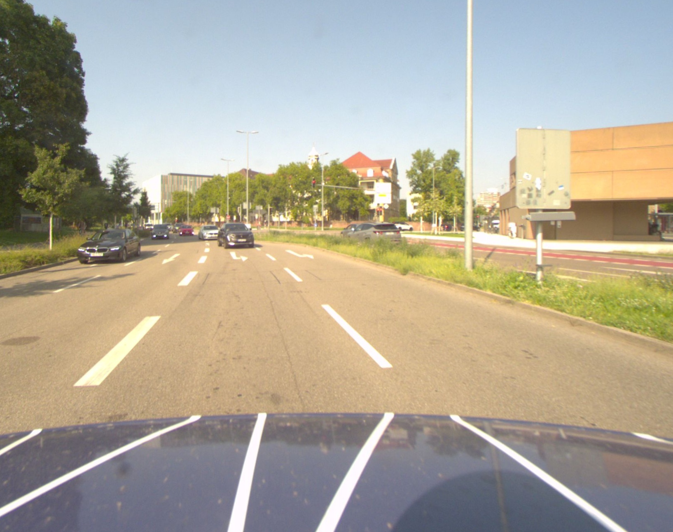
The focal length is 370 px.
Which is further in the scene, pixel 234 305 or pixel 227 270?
pixel 227 270

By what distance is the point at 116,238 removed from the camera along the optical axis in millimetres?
17134

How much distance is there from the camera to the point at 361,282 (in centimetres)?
1053

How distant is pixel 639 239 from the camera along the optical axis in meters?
31.2

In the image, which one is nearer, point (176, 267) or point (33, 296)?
point (33, 296)

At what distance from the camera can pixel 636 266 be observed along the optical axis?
51.2 ft

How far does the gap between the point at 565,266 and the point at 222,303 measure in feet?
42.4

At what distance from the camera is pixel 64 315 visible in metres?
6.45

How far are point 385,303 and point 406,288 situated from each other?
6.14ft

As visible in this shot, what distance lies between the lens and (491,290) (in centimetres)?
808

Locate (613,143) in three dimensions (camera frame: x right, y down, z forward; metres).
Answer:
(17.33, -8.10, 27.69)

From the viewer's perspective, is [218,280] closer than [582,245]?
Yes

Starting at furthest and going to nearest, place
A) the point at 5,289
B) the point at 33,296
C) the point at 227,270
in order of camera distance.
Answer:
the point at 227,270 → the point at 5,289 → the point at 33,296

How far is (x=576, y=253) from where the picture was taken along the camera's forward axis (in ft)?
73.2

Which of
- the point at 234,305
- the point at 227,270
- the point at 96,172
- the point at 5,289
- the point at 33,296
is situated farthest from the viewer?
the point at 96,172

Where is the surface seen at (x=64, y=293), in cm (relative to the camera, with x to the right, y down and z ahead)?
(-699, 75, 853)

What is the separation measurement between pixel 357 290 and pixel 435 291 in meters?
1.74

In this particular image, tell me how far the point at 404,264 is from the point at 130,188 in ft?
76.5

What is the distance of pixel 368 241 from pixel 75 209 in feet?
179

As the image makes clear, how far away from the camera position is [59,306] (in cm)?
719

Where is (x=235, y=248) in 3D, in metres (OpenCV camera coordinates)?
(-6.65, -1.11, 23.31)

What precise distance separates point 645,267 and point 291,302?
13.7 m

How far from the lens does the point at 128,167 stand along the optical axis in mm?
25131
